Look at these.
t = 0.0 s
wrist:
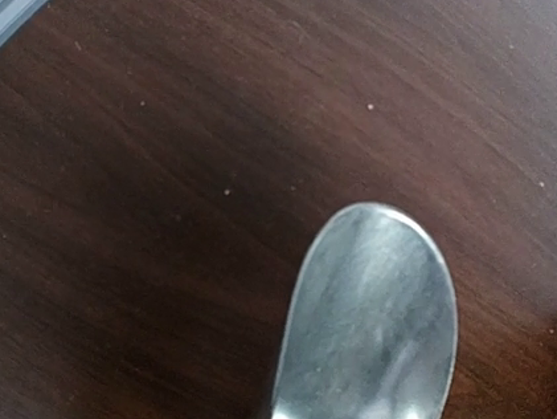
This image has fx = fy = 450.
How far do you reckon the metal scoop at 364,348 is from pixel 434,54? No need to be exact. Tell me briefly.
Somewhere around 19 centimeters.
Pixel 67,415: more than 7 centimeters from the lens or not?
yes
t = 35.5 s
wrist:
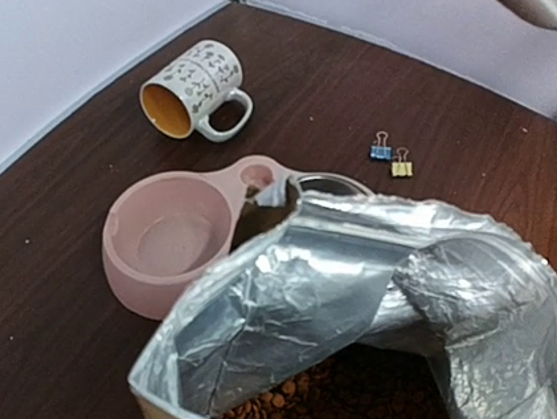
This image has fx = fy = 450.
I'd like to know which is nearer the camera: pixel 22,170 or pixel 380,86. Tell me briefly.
pixel 22,170
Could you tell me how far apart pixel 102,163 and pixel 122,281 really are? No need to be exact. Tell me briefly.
About 21 centimeters apart.
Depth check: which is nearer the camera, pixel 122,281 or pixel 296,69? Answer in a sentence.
That's pixel 122,281.
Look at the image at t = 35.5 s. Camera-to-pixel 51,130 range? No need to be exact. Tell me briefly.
Maybe 59 centimeters.
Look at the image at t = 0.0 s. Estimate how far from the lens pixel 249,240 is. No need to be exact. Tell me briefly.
16 centimeters from the camera.
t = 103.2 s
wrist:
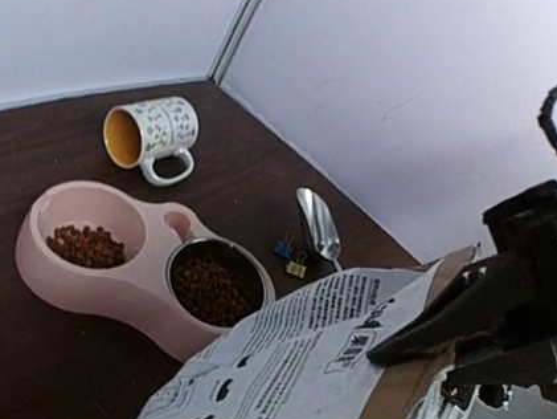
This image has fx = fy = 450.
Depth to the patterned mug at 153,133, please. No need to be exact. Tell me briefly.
58 centimeters, roughly.
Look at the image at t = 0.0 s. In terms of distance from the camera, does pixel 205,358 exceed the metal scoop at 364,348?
yes
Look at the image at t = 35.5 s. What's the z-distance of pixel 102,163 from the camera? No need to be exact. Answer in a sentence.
I'd estimate 55 centimeters.
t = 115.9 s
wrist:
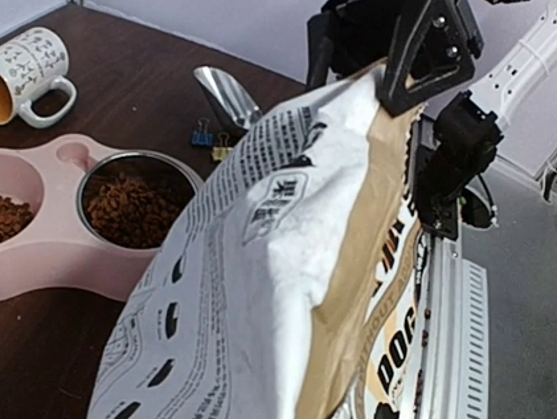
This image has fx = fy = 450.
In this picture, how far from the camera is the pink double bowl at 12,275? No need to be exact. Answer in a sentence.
I'd say 33 centimeters.
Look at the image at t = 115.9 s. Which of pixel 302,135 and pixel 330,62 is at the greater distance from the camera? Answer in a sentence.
Pixel 330,62 is deeper.
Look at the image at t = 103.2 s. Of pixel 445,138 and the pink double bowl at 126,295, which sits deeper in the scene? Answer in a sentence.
That's pixel 445,138.
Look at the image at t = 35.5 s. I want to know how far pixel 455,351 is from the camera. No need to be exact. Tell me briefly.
19 centimeters or so.
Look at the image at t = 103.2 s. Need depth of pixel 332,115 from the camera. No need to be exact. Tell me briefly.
Roughly 89 centimeters.
